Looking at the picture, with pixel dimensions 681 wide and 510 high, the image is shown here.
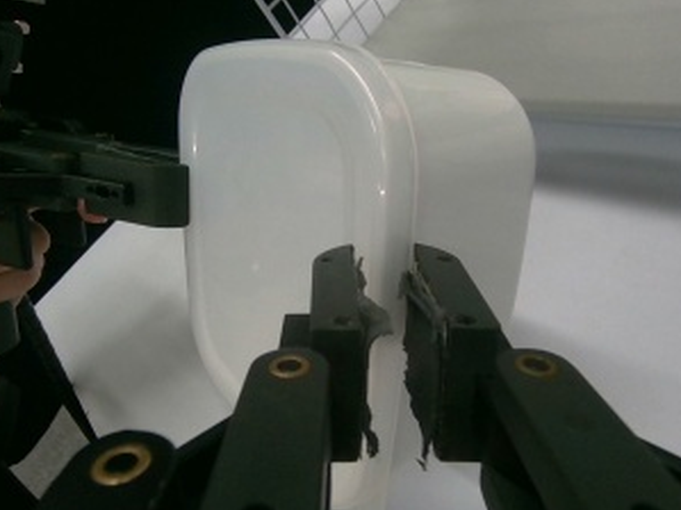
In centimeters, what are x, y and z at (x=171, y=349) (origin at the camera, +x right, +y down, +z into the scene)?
(-11.0, 6.2, 32.3)

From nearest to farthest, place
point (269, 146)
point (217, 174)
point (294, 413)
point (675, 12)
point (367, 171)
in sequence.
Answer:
1. point (294, 413)
2. point (367, 171)
3. point (269, 146)
4. point (217, 174)
5. point (675, 12)

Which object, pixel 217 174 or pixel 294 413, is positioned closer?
pixel 294 413

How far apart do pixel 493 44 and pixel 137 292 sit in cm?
31.2

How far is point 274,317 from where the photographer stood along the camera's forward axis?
0.17m

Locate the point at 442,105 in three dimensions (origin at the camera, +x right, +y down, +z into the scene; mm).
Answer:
(27, -40, 132)

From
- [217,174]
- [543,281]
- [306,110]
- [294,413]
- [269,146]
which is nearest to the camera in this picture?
[294,413]

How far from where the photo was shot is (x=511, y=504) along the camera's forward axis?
0.216 feet

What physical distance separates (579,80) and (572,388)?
0.23 metres

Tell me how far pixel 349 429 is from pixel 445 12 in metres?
0.36

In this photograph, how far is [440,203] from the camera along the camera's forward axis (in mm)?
126

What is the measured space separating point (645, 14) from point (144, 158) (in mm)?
259

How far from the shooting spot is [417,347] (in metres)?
0.09

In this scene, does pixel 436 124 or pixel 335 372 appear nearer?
pixel 335 372

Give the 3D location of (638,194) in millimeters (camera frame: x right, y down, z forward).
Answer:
(130, -26, 214)

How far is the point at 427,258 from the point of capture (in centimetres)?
10.1

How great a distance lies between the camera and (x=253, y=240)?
17.2 cm

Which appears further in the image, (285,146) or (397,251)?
(285,146)

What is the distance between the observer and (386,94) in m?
0.10

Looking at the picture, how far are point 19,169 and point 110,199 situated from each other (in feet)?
0.11

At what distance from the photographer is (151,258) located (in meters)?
0.41

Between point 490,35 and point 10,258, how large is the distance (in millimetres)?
296

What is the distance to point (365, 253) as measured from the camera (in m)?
0.11
